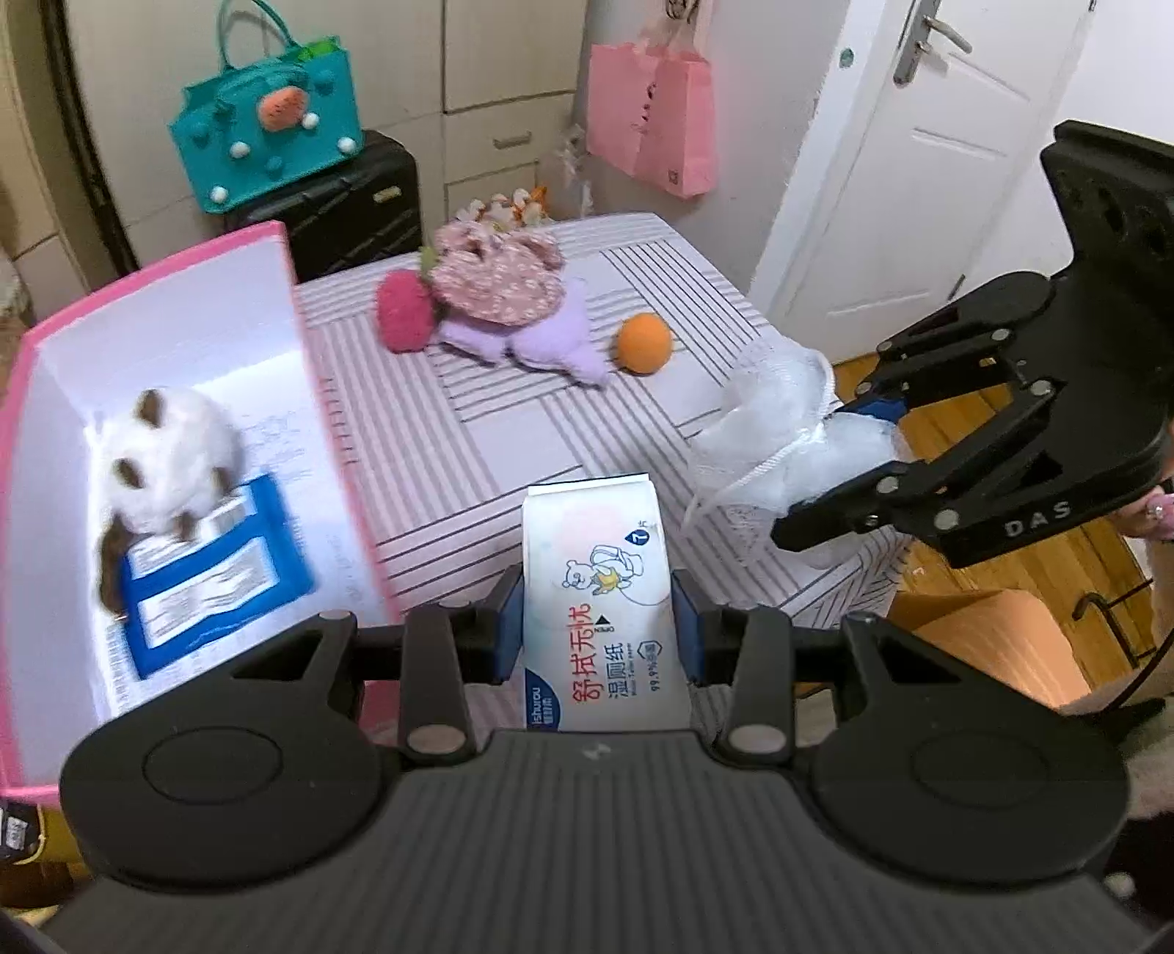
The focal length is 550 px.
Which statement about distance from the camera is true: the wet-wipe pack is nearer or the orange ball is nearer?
the wet-wipe pack is nearer
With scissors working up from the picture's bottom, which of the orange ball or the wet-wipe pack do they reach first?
the wet-wipe pack
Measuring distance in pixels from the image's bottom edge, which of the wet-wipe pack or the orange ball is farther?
the orange ball
